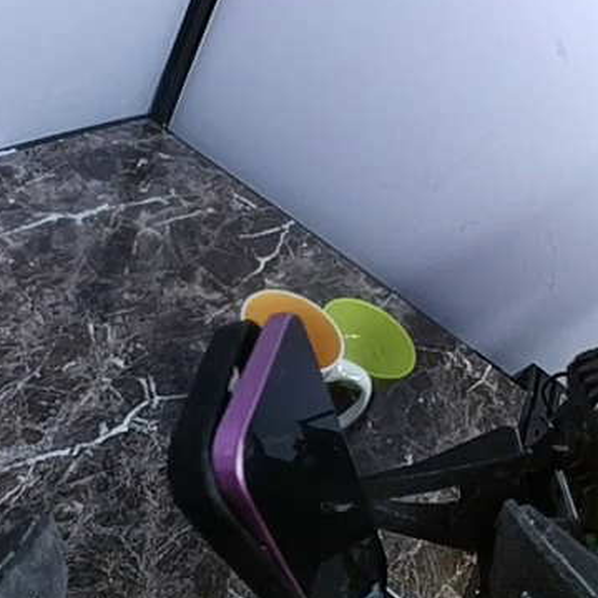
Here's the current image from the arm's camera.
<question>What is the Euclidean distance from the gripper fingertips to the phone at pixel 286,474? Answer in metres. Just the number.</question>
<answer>0.056</answer>
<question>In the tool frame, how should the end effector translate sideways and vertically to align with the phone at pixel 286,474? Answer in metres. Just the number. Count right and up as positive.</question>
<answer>0.003, -0.029</answer>
